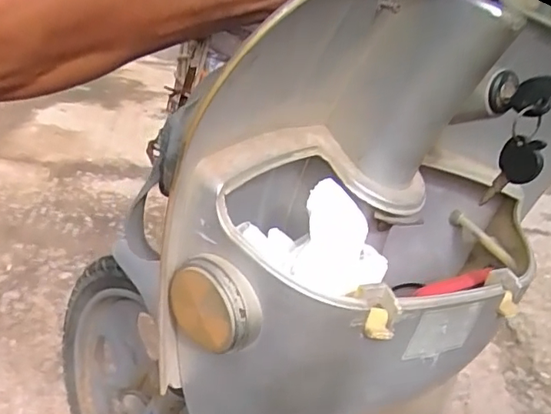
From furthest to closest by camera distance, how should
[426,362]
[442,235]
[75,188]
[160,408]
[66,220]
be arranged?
1. [75,188]
2. [66,220]
3. [160,408]
4. [442,235]
5. [426,362]

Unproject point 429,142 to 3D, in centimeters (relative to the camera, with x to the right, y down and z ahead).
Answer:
(10.9, -4.6, 40.0)

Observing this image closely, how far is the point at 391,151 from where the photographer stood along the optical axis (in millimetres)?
402

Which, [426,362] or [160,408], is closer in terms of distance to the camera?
[426,362]

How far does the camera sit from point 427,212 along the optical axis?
1.691 ft

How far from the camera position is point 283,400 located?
359 millimetres

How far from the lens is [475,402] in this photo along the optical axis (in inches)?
47.62

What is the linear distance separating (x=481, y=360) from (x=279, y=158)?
1165mm

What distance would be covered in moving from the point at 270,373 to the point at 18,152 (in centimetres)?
229.7

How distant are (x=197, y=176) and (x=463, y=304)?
0.621 ft

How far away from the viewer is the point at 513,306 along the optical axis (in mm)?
406

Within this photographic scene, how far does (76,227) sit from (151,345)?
1126mm

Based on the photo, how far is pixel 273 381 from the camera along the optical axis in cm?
34.6

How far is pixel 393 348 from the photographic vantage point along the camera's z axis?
1.133ft

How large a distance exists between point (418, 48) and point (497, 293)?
0.17 meters

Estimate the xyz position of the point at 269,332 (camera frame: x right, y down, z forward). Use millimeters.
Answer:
(-4, 73, 327)

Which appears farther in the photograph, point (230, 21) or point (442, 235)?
point (442, 235)

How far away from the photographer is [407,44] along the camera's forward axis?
0.38 m

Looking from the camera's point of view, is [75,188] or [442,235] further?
[75,188]

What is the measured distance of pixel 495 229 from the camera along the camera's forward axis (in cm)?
50.5

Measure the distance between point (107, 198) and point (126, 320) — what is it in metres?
1.28

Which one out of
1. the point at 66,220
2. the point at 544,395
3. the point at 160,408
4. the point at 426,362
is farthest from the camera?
the point at 66,220

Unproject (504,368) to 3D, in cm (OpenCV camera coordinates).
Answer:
(54.1, 38.0, 133.6)
